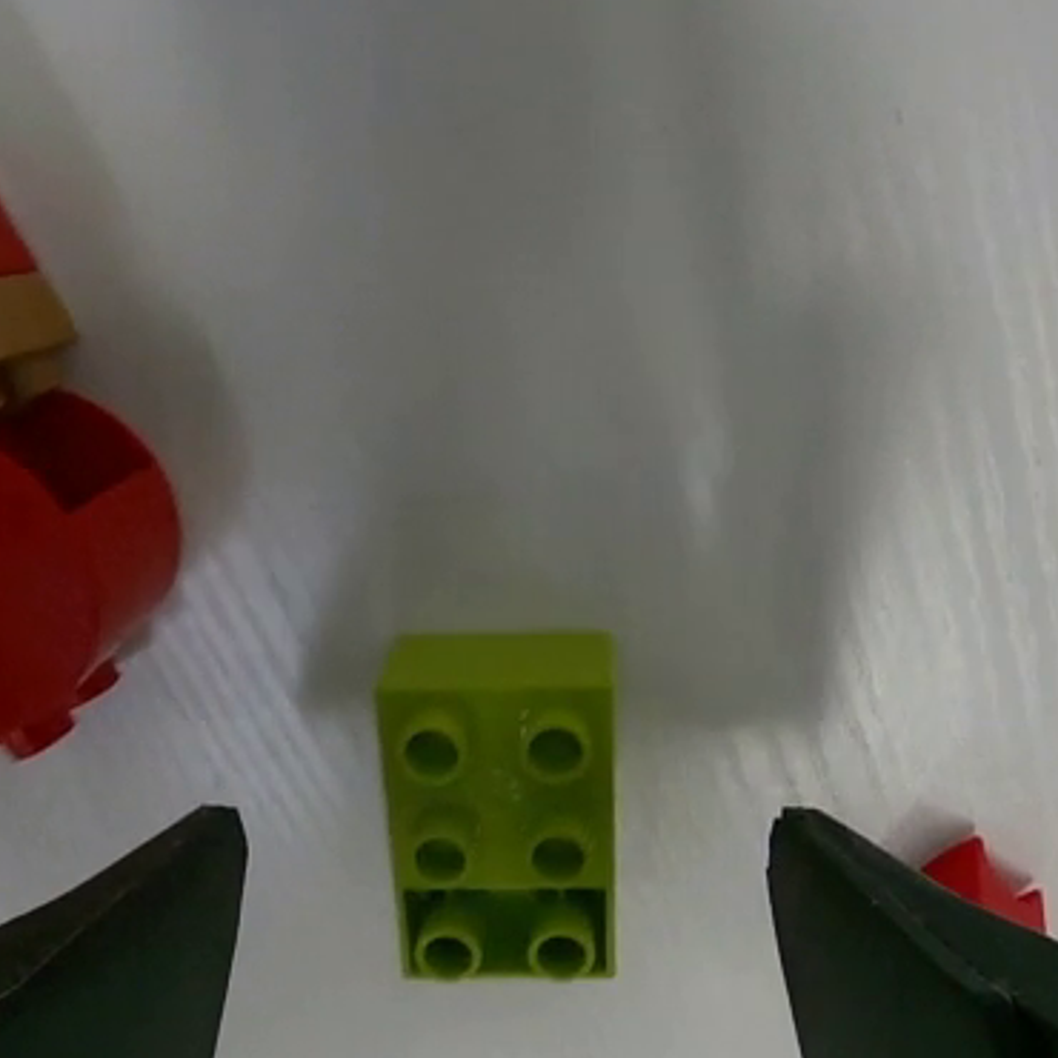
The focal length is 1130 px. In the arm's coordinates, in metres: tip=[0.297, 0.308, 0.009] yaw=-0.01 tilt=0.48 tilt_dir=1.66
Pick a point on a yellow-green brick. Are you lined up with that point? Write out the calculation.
Yellow-green brick: pixel (493, 722)
Spot straight below the gripper: (505, 812)
Offset right in the image: about -0.001 m
Offset up in the image: about 0.014 m
Image right, in the arm's axes = (cos(yaw), sin(yaw)) = (cos(-0.01), sin(-0.01)) = (1.000, -0.010)
Image up, in the arm's axes = (-sin(yaw), cos(yaw)) = (0.010, 1.000)
Move = offset right * image right + offset up * image up = -0.001 * (1.000, -0.010) + 0.014 * (0.010, 1.000) = (-0.001, 0.014) m
Target = tip + move = (0.297, 0.308) + (-0.001, 0.014) = (0.296, 0.322) m
Distance to move = sqrt((-0.001)^2 + 0.014^2) = 0.014 m
Lined up (within 0.02 m)? 0.014 < 0.02, so yes
